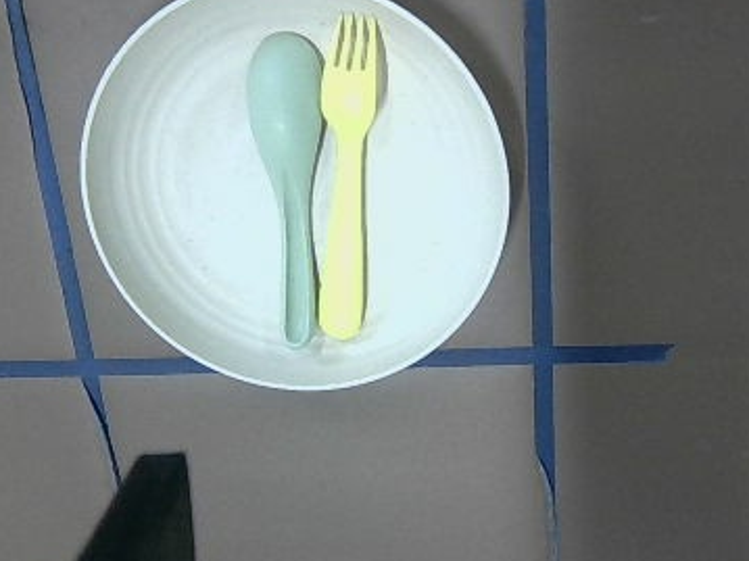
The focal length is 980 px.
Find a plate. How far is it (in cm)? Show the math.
Location: (176, 203)
Opposite edges: (80, 182), (510, 182)
Size in the image = 510 − 80 = 430 px
Physical size ≈ 19.9 cm
Distance = focal length × physical size / size in the image = 980 × 19.9 / 430 = 45.4 cm
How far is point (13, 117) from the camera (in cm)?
47.4
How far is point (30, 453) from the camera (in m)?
0.541
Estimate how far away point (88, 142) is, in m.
0.447
